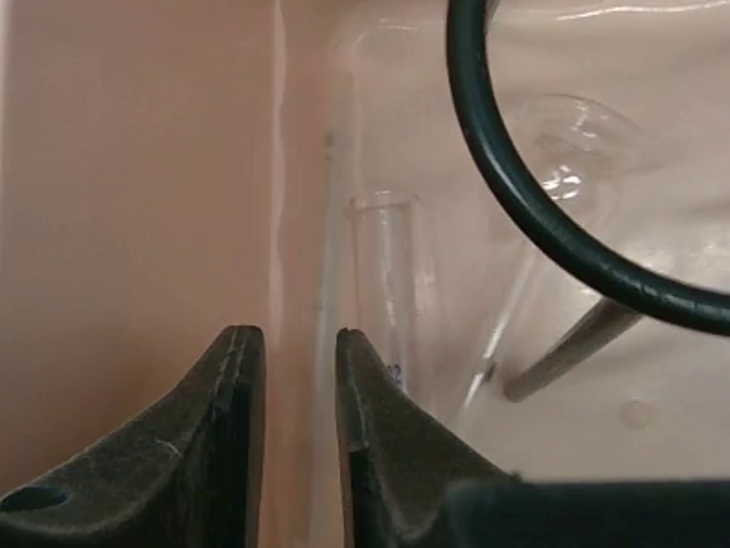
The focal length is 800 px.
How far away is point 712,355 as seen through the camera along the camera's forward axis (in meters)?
0.215

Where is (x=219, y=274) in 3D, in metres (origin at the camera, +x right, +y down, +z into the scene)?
(-0.032, 0.000, 0.175)

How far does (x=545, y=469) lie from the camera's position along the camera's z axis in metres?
0.218

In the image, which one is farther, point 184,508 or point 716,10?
point 716,10

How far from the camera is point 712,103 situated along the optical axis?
22.2 centimetres

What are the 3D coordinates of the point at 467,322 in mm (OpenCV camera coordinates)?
(28, 13, 224)

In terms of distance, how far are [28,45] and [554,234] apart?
8.0 cm

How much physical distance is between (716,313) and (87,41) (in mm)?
102

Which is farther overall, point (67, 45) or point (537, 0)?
point (537, 0)

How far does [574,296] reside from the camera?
0.221 metres

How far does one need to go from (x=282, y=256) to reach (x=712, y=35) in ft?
0.442

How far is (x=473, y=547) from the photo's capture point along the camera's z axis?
0.110 ft

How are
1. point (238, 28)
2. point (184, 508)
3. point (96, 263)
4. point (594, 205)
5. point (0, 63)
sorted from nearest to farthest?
point (184, 508) < point (0, 63) < point (96, 263) < point (238, 28) < point (594, 205)

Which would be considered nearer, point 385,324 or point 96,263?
point 96,263

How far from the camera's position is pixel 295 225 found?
21.5cm

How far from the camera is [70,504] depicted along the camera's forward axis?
0.231 ft

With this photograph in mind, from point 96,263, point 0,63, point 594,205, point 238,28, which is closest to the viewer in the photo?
point 0,63

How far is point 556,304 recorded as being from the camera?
0.727 ft

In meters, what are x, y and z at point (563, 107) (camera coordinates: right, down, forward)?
(0.056, -0.047, 0.228)

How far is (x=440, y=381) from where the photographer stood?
8.76 inches

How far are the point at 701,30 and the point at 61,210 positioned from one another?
0.185 m

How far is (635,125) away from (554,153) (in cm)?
2.3

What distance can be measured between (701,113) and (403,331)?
102mm
